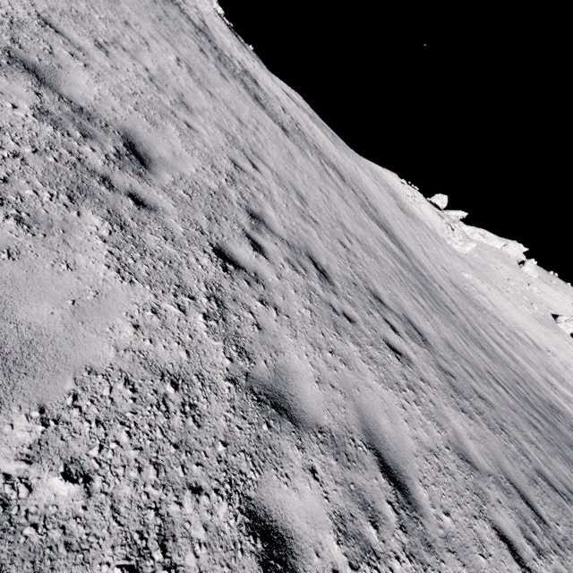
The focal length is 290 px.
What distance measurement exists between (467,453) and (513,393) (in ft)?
30.0

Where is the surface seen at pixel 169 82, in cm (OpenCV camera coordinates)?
(-322, -562, 790)

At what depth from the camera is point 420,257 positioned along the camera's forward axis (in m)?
23.3

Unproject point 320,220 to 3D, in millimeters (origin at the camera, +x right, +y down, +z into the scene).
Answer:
(1093, -2143, 9328)

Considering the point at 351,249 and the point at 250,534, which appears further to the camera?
the point at 351,249

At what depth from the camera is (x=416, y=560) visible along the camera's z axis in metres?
2.79

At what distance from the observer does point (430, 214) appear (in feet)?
153

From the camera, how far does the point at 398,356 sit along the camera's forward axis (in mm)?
6074

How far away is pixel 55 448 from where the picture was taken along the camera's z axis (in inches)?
65.7

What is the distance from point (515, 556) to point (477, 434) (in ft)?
7.59

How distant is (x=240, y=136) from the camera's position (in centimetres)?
925

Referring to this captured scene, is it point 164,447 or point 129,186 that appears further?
point 129,186

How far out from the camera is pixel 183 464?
204 centimetres

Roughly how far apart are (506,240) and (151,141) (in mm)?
86728

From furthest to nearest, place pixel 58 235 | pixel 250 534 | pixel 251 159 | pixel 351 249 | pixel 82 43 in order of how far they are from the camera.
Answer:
pixel 351 249 > pixel 251 159 > pixel 82 43 > pixel 58 235 > pixel 250 534

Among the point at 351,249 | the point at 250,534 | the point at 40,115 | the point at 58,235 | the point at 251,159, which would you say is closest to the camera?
the point at 250,534

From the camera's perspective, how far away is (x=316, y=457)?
2844mm

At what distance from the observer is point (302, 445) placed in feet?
9.30

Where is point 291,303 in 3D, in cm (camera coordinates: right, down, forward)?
(8, 28, 459)

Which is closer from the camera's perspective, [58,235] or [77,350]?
[77,350]

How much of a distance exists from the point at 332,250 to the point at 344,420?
17.7 feet

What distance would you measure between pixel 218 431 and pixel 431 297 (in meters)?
14.4

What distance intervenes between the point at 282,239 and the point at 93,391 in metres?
4.79
